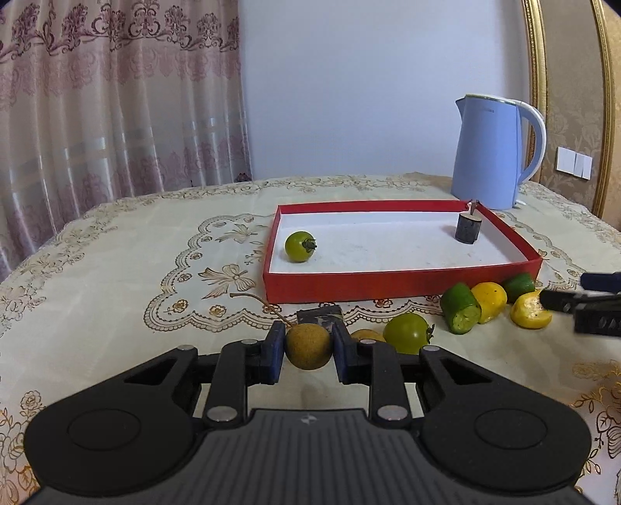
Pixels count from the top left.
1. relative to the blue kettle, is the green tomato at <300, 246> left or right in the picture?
Left.
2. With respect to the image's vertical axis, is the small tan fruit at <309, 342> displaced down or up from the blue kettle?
Down.
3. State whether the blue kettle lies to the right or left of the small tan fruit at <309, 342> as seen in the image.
Right.
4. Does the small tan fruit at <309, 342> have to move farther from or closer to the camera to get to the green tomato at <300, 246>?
Farther.
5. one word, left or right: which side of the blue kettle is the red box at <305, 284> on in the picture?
Left.
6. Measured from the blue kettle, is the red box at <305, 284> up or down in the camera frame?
Down.
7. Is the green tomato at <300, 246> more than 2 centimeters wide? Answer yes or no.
Yes.
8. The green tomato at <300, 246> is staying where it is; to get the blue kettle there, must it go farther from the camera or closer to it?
Closer.
